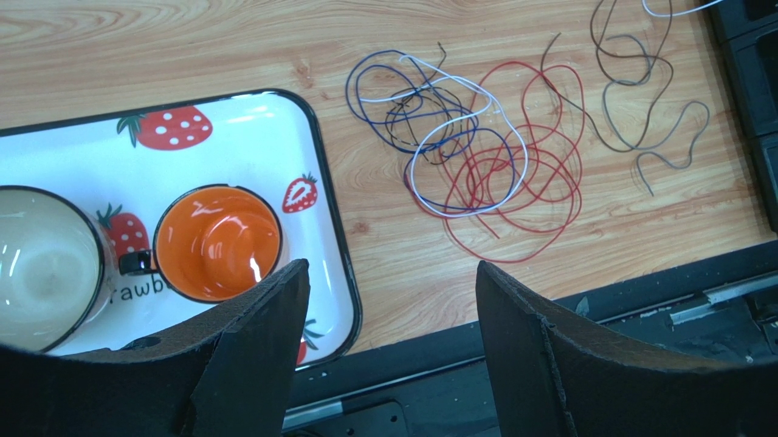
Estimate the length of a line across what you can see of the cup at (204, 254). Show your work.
Real size ≈ 8.8 cm
Opposite edges: (172, 288), (261, 197)
Size in the image = √((261 - 172)² + (288 - 197)²) = 127 px
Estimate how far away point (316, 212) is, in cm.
38.2
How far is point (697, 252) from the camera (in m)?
0.45
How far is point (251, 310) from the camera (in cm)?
9.3
